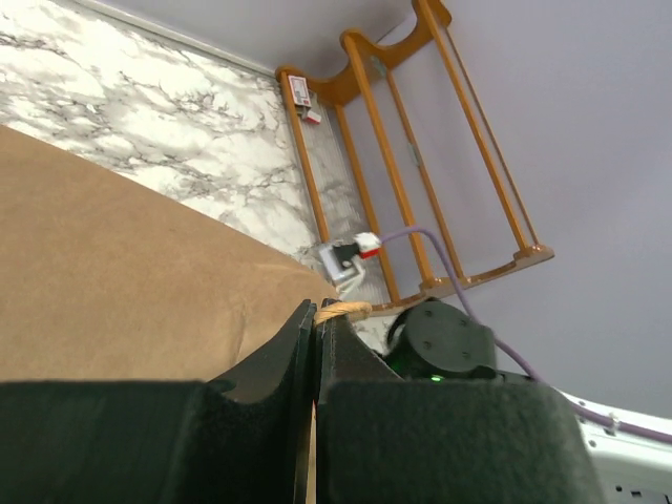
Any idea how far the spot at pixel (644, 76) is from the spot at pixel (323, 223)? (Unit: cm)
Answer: 52.7 centimeters.
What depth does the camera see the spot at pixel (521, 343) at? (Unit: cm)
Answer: 72.0 centimeters.
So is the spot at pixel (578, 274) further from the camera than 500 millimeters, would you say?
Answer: Yes.
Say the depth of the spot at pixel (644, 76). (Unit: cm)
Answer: 59.8 centimeters.
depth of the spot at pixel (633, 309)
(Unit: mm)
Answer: 615 millimeters.
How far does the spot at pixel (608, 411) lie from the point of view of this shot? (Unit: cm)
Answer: 34.5 centimeters.
